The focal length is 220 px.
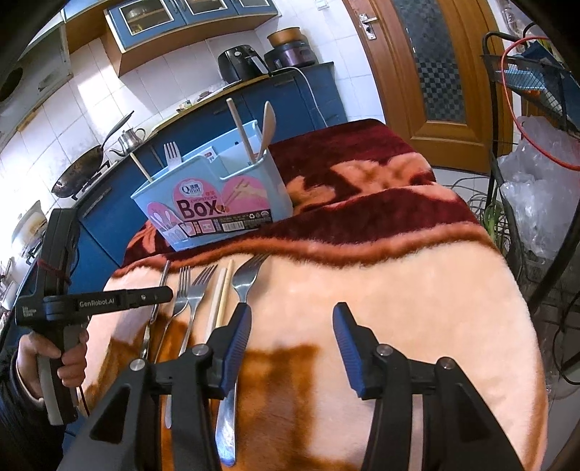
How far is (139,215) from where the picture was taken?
680 millimetres

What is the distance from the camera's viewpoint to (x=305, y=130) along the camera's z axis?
1128 millimetres

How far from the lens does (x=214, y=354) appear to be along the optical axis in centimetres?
7.8

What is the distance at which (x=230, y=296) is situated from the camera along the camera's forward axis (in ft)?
0.629

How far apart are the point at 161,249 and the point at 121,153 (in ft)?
3.193

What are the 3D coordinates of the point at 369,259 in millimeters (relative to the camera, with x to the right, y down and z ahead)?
(60, 6, 163)

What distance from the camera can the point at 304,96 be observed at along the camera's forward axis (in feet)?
3.408

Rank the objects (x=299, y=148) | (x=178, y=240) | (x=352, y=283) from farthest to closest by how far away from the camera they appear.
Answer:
(x=299, y=148), (x=178, y=240), (x=352, y=283)

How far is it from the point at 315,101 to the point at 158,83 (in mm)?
970

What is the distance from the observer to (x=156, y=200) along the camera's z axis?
0.763 feet

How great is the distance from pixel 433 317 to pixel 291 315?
98mm

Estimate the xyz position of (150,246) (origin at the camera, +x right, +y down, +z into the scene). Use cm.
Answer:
(-27.0, -1.0, 36.7)

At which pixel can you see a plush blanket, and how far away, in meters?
(398, 283), 0.139 meters

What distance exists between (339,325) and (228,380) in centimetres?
5.9

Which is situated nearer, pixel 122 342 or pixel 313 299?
pixel 313 299

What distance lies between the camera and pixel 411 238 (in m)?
0.160

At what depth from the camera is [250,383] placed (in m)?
0.127

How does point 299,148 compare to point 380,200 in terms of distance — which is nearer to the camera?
point 380,200
